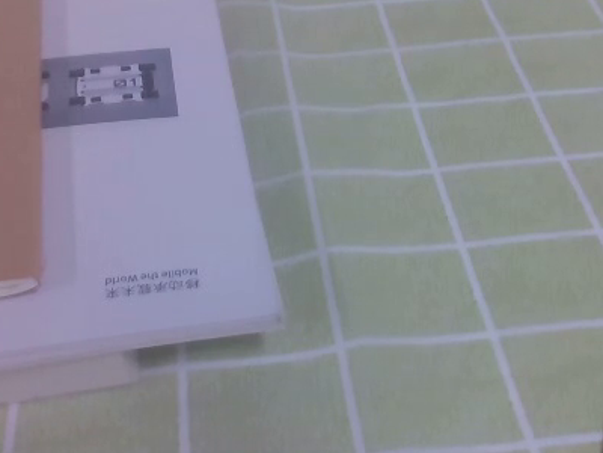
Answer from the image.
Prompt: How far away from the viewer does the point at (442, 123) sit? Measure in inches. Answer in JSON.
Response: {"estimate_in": 16.7}

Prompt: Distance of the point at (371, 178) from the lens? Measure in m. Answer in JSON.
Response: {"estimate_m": 0.398}

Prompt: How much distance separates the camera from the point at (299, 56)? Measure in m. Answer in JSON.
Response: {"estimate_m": 0.458}

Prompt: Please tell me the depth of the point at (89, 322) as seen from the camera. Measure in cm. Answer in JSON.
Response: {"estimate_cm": 29.9}

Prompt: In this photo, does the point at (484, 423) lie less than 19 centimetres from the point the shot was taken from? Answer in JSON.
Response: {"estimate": false}

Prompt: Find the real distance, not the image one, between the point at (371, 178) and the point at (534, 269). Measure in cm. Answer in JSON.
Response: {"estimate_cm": 8.1}

